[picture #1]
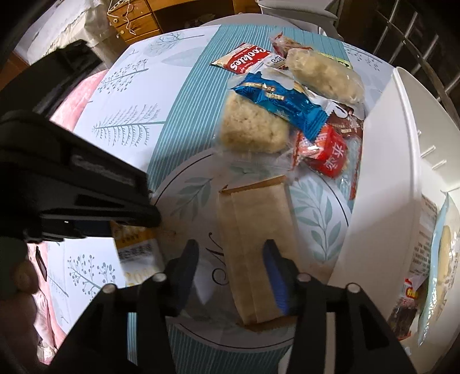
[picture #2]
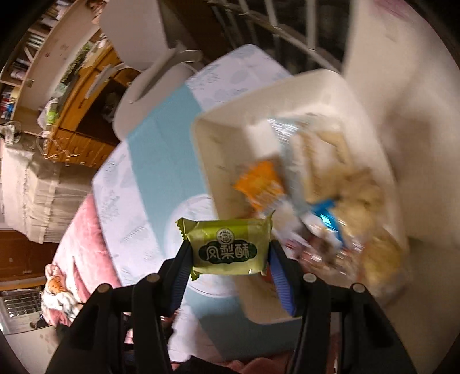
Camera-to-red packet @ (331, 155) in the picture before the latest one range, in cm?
Seen from the camera, the red packet @ (331, 155) in the picture before the latest one lies at a depth of 13.1 cm.

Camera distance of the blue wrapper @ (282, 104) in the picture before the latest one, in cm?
The blue wrapper @ (282, 104) in the picture before the latest one is at a depth of 12.7 cm.

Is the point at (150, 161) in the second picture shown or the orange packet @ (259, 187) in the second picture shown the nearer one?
For the point at (150, 161) in the second picture shown versus the orange packet @ (259, 187) in the second picture shown, closer to the camera is the orange packet @ (259, 187) in the second picture shown.

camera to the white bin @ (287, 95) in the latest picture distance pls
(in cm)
Relative to the camera, the white bin @ (287, 95) in the latest picture sits at a depth of 23.9 cm.

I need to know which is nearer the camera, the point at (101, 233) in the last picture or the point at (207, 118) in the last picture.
In the depth comparison of the point at (101, 233) in the last picture and the point at (207, 118) in the last picture, the closer one is the point at (207, 118) in the last picture.

